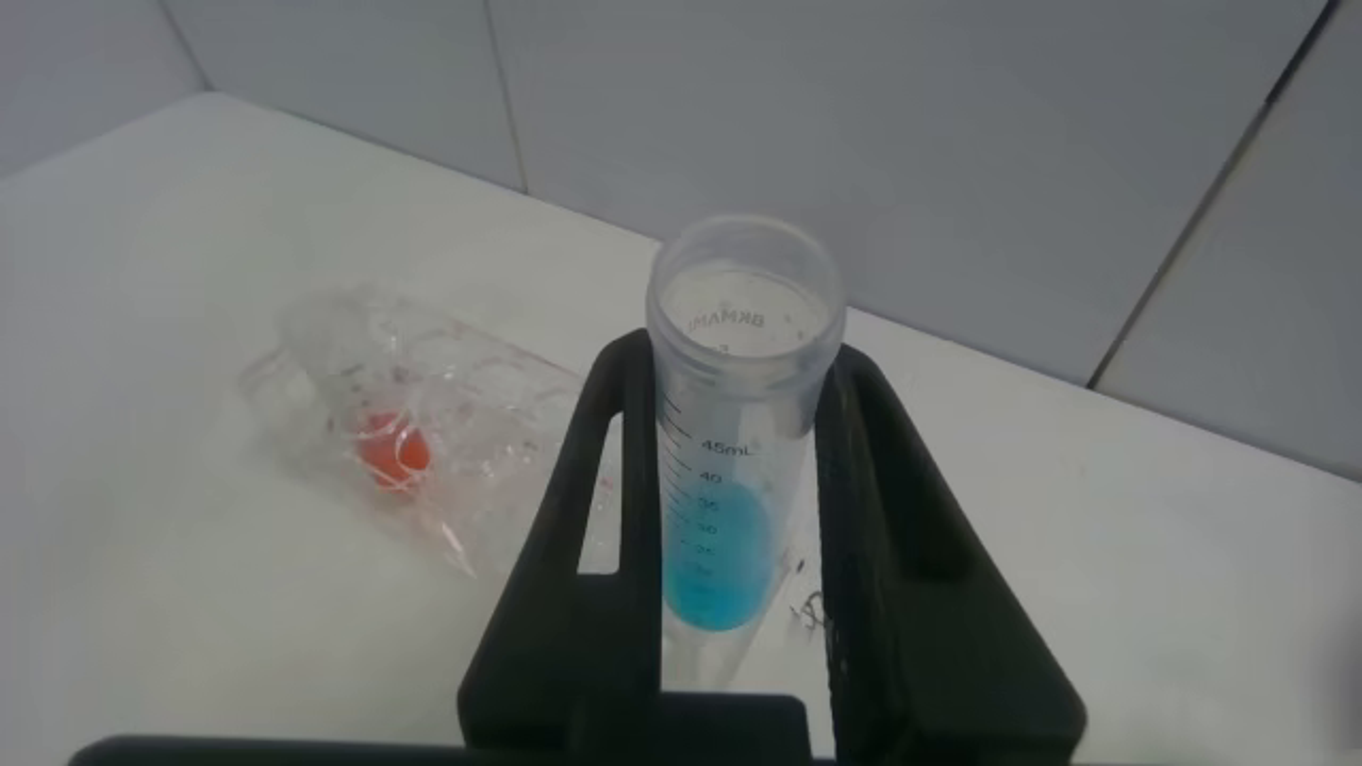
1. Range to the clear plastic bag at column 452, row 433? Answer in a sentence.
In camera coordinates, the clear plastic bag at column 452, row 433 has a depth of 11.6 in.
